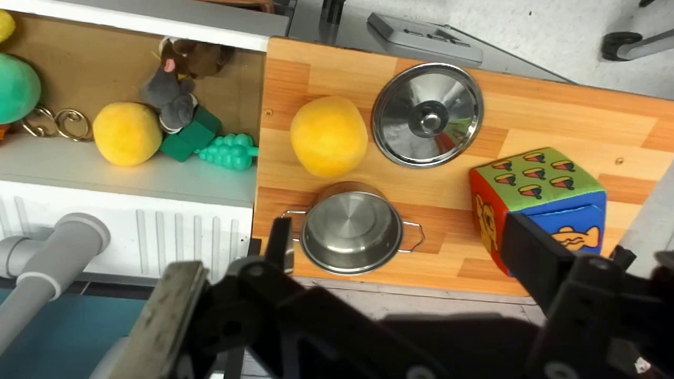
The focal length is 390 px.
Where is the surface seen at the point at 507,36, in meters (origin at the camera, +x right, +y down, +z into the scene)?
(0.378, -0.339, 0.852)

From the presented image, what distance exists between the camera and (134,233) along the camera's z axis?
393mm

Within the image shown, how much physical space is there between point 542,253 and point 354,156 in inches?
7.69

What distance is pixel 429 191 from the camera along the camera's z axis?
1.247 ft

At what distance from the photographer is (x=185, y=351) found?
0.08m

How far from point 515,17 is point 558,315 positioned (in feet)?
3.00

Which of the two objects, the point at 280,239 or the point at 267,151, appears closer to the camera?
the point at 280,239

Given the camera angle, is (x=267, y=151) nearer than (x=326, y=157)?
No

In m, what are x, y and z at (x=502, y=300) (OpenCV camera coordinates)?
(0.192, 0.129, 0.448)

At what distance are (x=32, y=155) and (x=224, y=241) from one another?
220 mm

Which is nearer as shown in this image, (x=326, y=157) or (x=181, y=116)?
(x=326, y=157)

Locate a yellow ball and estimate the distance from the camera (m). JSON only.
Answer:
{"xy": [127, 133], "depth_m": 0.387}

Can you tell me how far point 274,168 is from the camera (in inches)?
14.35

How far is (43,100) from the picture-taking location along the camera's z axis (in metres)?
0.42

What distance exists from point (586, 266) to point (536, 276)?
0.073 ft

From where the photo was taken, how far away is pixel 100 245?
0.38 meters

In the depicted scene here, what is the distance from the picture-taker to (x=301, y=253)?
0.42m

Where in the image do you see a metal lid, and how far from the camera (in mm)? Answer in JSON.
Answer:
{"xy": [428, 116], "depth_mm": 329}

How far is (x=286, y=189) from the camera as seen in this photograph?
376mm
